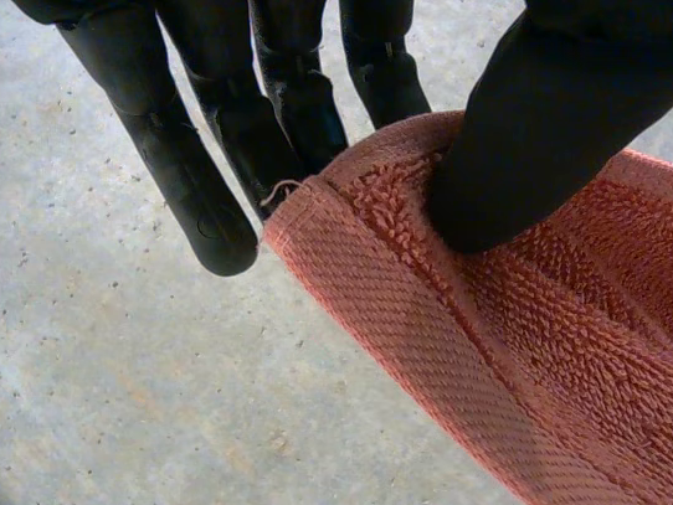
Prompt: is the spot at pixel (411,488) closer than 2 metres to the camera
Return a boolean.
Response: true

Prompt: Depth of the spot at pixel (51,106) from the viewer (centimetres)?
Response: ~81.1 centimetres

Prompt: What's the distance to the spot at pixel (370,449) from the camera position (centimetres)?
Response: ~67.9 centimetres

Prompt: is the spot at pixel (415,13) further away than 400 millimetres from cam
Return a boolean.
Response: true

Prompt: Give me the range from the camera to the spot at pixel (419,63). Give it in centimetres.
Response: ~85.6 centimetres

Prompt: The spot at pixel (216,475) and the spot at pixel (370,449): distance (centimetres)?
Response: ~21.5 centimetres

